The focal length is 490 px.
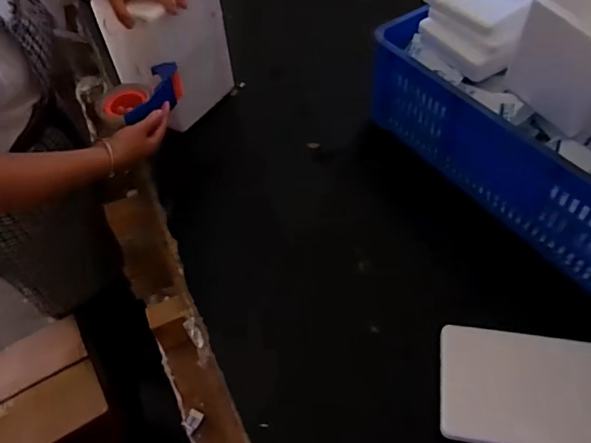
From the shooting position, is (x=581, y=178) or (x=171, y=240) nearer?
(x=581, y=178)

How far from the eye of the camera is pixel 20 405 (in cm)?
97.6

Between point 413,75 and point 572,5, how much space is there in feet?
1.065

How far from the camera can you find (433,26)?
0.791m

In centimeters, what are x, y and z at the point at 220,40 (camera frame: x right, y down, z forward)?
(-14.4, -35.1, 94.6)

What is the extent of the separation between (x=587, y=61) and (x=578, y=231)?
0.723 feet

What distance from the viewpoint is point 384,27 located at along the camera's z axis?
836 millimetres

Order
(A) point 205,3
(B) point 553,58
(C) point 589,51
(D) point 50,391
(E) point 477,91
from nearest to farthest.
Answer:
(C) point 589,51 → (B) point 553,58 → (E) point 477,91 → (A) point 205,3 → (D) point 50,391

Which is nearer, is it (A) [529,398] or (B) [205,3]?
(A) [529,398]

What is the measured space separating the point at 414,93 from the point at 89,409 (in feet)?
2.760

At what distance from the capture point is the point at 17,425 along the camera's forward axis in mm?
962

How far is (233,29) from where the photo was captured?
1638mm

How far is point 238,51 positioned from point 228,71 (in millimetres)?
706

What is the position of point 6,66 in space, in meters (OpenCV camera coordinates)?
(-0.377, -0.203, 0.636)

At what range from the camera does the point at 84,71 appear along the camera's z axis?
4.252 feet

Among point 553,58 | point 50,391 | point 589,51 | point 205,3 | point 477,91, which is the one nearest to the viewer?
point 589,51

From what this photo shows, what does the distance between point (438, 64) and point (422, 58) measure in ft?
0.103

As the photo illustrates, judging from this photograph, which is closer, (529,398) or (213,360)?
(529,398)

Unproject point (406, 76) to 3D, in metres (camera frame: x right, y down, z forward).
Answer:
(0.184, -0.241, 0.818)

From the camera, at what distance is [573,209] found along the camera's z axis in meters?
0.660

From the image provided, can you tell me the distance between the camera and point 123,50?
2.870ft

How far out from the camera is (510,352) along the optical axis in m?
0.657

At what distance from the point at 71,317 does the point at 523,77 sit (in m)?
0.971
